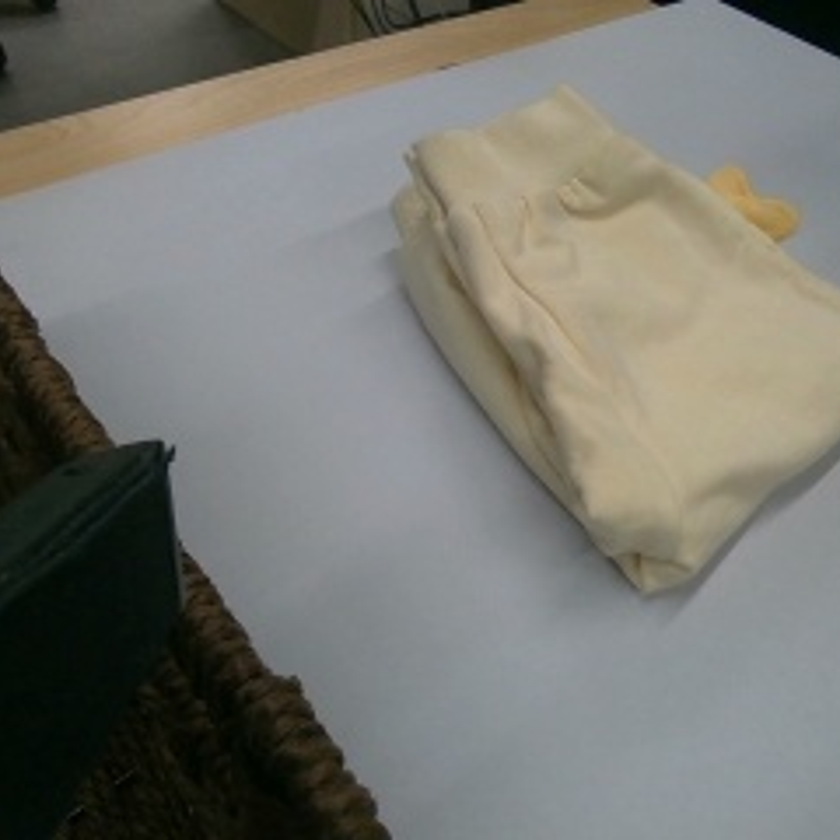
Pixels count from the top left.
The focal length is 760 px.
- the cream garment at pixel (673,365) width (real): 18.0 cm
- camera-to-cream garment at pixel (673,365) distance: 28.1 cm
